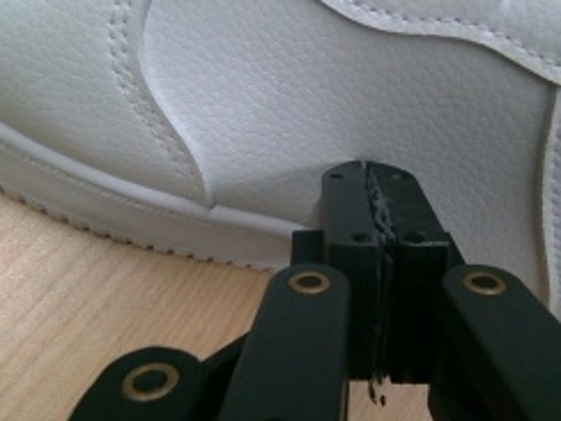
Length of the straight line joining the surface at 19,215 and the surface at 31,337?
30 millimeters

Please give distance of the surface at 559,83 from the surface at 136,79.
77 millimeters

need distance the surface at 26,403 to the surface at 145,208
50 millimeters

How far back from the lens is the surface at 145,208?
123 millimeters

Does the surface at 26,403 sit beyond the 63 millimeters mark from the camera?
yes

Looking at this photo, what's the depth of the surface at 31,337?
119 millimeters

